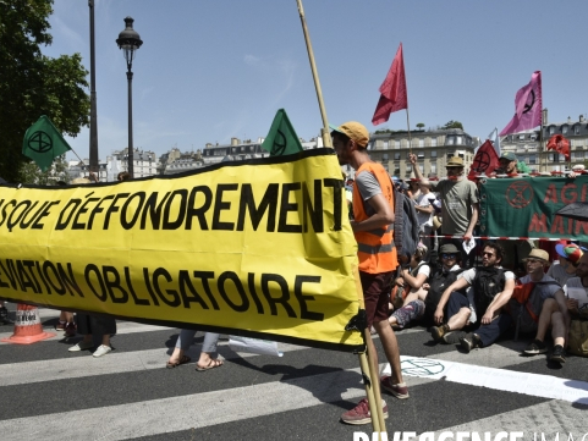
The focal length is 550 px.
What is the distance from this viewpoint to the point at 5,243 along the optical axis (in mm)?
3693

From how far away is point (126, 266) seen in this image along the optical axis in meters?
3.02

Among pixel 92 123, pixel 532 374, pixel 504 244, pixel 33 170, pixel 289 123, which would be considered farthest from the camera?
pixel 33 170

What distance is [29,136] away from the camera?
8.35 m

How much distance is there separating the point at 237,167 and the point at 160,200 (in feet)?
1.70

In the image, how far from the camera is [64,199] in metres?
3.56

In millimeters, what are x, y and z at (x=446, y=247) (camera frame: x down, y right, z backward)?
(342, 1939, -6919)

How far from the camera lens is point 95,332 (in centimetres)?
614

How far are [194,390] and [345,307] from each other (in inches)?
110

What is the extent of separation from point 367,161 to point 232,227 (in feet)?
4.91

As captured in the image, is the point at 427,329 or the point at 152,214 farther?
the point at 427,329

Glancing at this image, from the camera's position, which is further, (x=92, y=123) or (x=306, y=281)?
(x=92, y=123)

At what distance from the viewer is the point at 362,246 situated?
3.88 m

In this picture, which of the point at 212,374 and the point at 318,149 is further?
the point at 212,374

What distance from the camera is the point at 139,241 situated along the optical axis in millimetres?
2998

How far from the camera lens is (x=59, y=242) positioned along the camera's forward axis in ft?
11.0

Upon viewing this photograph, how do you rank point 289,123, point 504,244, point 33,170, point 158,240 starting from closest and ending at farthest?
point 158,240, point 289,123, point 504,244, point 33,170

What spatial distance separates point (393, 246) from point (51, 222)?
7.63 ft

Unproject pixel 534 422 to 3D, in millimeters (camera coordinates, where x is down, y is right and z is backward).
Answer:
(1410, 1683, -3790)

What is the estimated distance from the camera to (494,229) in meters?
8.67

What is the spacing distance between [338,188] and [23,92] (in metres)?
21.8

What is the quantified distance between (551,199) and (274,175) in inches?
268

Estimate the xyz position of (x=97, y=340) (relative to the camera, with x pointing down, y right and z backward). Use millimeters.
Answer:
(1368, -2245, -6291)
